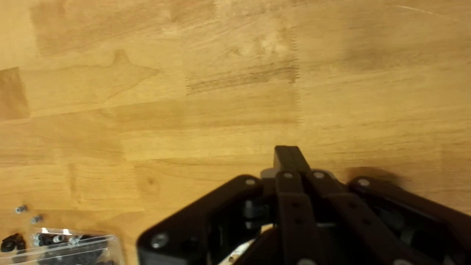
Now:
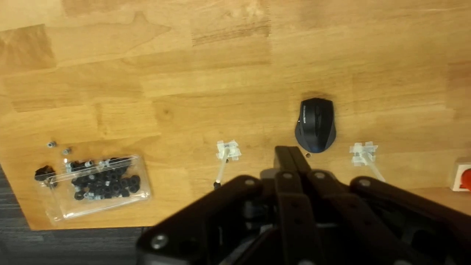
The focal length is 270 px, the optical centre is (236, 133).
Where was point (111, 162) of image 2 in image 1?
[82, 242]
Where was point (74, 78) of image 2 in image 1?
[48, 132]
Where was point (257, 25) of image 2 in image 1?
[278, 67]
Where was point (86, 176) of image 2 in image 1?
[53, 258]
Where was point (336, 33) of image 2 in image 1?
[410, 78]
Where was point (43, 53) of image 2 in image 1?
[17, 100]
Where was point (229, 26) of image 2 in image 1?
[237, 68]
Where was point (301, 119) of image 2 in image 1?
hidden
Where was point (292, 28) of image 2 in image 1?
[333, 71]
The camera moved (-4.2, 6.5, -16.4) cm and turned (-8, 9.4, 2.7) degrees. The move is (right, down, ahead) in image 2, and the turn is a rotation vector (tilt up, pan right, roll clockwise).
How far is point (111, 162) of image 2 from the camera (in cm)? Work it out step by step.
Same point in image 1: (82, 242)
Lens distortion: small
With the camera's turn undone = (82, 242) rotated by (8, -9.4, -2.7) degrees = (32, 218)
Shift in x = 32 − 111 = -79 px
Pixels from centre = 32 − 236 = -204 px
Depth = (focal length × move right − pixels from centre × move ahead) ÷ shift = (270 × (-4.2) − (-204) × (-16.4)) ÷ (-79) = (-1134 − 3345.6) ÷ (-79) = -4479.6 ÷ (-79) = 56.7 cm
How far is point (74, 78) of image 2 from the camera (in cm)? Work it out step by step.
Same point in image 1: (48, 132)
Lens distortion: small
With the camera's turn undone = (48, 132) rotated by (8, -9.4, -2.7) degrees = (-30, 102)
Shift in x = -30 − 74 = -104 px
Pixels from centre = -30 − 236 = -266 px
Depth = (focal length × move right − pixels from centre × move ahead) ÷ shift = (270 × (-4.2) − (-266) × (-16.4)) ÷ (-104) = (-1134 − 4362.4) ÷ (-104) = -5496.4 ÷ (-104) = 52.8 cm
